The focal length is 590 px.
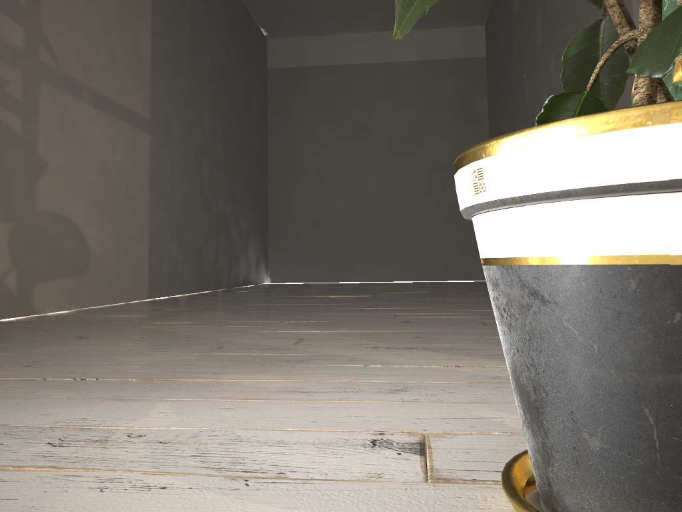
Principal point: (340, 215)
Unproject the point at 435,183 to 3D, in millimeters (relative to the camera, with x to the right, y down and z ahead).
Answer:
(1103, -374, 6894)

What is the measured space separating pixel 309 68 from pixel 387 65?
948 millimetres

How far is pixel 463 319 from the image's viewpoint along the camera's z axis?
2195 mm

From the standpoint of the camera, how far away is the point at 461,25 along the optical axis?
6964 millimetres

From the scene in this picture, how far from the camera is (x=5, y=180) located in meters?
2.48

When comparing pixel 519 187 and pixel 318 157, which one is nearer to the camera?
pixel 519 187

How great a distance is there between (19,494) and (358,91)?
268 inches

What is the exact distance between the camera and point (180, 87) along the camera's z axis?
444 centimetres

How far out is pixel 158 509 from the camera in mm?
508

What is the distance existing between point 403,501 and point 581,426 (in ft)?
0.64

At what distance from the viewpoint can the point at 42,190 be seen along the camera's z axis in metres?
2.73

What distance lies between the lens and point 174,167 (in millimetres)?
4292

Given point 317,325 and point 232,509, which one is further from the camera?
point 317,325

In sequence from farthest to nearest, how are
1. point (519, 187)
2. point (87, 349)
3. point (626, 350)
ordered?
1. point (87, 349)
2. point (519, 187)
3. point (626, 350)

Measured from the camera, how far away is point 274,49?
7.26m

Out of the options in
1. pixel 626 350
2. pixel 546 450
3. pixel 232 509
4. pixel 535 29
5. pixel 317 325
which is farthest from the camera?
pixel 535 29

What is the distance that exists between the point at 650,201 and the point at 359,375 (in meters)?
0.84

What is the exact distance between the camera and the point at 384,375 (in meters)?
1.10

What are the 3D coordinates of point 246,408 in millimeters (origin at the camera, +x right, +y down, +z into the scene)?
(-139, 281, 862)

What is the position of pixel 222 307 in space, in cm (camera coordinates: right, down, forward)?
(-61, 47, 303)

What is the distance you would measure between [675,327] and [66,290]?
301cm

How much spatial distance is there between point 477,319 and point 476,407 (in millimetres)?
1354

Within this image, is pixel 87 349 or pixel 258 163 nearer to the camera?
pixel 87 349
